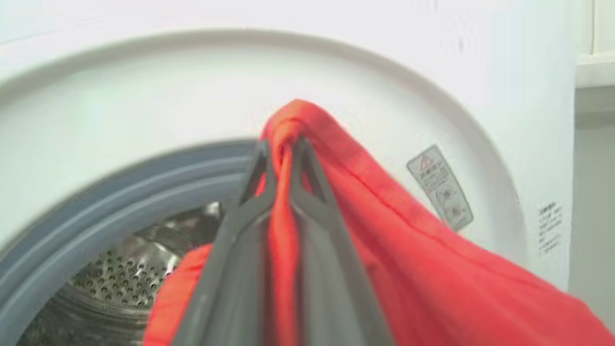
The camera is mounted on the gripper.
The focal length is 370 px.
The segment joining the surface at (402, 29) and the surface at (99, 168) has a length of 176 mm.
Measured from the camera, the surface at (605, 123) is 1438 mm away.
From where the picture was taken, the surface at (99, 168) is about 183 mm away.
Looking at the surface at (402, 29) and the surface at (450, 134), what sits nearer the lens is the surface at (402, 29).
